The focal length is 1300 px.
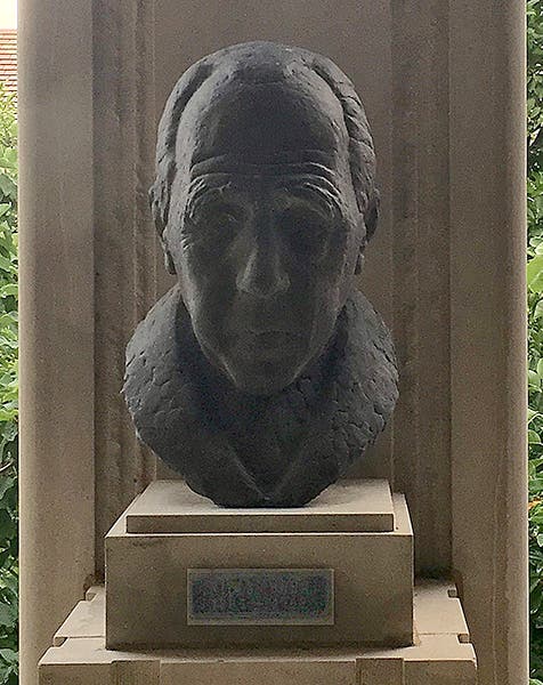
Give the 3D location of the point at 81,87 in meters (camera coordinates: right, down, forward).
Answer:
(-0.38, -0.52, 2.62)

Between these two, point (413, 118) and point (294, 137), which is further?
point (413, 118)

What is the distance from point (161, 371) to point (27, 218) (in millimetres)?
603

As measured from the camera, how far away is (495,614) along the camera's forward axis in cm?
255

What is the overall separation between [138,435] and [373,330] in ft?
1.53

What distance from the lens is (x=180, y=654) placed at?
2.05 meters

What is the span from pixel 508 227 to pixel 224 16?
71 centimetres

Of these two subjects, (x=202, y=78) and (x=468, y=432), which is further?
(x=468, y=432)

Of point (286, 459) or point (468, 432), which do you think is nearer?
point (286, 459)

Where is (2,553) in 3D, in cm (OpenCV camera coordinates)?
(-63, 50, 305)

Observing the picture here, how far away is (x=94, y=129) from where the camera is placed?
262cm

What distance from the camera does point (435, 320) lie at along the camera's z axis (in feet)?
8.51

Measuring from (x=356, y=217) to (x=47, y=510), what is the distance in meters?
0.93

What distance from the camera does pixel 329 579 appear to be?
2.05 m

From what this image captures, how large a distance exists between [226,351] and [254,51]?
49cm

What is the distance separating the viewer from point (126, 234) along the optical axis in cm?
262

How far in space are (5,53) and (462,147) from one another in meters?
1.71

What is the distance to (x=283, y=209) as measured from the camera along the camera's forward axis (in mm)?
2027

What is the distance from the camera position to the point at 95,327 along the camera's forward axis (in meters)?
2.61

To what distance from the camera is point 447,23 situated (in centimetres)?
260

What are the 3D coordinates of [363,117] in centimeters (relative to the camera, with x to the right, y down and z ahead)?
(16, -39, 222)
